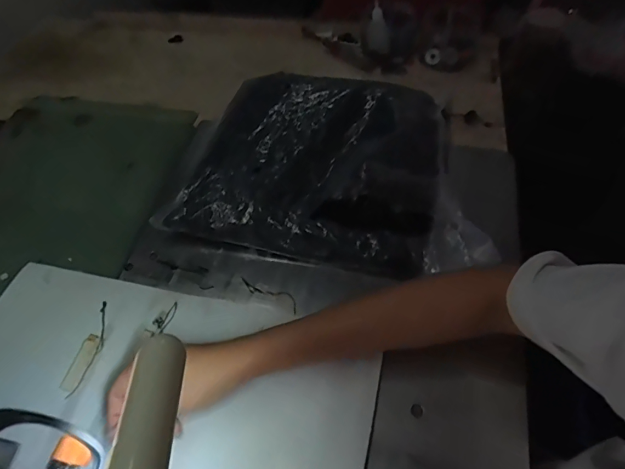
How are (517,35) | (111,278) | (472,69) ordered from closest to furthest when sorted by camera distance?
(111,278) → (472,69) → (517,35)

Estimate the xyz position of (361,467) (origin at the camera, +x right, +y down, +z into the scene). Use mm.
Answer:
(39, 187, 344)

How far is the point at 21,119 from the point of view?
0.594m

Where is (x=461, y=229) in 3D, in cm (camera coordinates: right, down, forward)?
(15.0, -0.5, 43.3)

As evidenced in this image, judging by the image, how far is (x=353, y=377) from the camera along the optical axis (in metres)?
0.372

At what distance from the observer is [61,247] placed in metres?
0.482

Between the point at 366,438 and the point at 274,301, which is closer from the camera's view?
the point at 366,438

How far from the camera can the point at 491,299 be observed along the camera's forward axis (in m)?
0.348

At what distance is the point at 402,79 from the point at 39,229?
51.9 centimetres

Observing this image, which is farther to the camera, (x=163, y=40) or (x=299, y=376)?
(x=163, y=40)

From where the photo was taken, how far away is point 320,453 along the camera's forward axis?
1.158ft

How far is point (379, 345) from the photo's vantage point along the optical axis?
374mm

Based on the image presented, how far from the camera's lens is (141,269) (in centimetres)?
46.3

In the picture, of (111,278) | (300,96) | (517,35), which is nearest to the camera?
(111,278)

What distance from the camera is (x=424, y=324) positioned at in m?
0.372

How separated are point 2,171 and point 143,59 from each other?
28.0 cm

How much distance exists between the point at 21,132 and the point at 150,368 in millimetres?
530

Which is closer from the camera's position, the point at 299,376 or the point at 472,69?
the point at 299,376

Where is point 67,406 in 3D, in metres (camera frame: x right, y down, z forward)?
(-0.218, 0.153, 0.381)

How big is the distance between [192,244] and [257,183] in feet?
0.327

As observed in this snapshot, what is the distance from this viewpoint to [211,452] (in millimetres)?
357

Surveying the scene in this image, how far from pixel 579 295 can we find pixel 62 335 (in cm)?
45.0

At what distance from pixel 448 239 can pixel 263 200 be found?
193 millimetres
